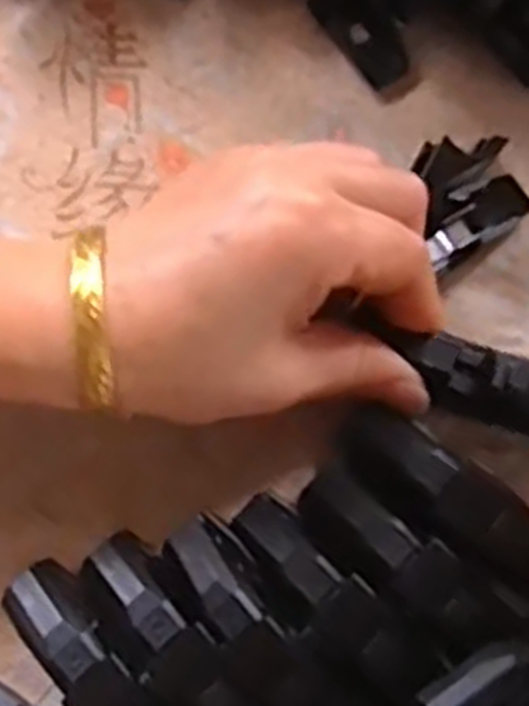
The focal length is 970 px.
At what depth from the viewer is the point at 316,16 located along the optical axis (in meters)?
0.332

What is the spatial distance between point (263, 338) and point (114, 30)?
14.4cm

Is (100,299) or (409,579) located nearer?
(100,299)

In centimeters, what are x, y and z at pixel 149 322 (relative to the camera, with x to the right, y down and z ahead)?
(-2.9, -0.8, 24.5)

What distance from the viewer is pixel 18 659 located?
292 mm

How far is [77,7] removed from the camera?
1.100 feet

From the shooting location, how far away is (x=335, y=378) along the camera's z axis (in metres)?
0.277

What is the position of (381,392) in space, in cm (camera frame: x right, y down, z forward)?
(3.4, 1.1, 28.9)

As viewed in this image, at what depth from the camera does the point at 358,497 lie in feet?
0.950

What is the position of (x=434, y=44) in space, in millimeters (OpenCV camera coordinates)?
(58, -106, 329)

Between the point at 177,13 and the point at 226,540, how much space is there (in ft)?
0.597

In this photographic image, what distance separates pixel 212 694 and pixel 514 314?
0.146 m

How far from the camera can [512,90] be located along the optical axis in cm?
32.6

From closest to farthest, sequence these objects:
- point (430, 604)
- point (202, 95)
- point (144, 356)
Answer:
point (144, 356), point (430, 604), point (202, 95)

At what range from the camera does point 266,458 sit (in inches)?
11.90

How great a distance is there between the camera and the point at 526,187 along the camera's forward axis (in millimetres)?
323

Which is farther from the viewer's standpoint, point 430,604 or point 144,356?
point 430,604

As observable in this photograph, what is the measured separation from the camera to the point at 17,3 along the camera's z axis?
0.335 meters

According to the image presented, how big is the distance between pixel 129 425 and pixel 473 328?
113mm

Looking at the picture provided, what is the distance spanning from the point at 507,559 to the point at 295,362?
0.264 ft

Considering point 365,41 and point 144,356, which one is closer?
point 144,356

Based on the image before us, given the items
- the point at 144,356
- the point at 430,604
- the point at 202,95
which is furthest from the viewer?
the point at 202,95

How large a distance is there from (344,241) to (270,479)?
89 millimetres
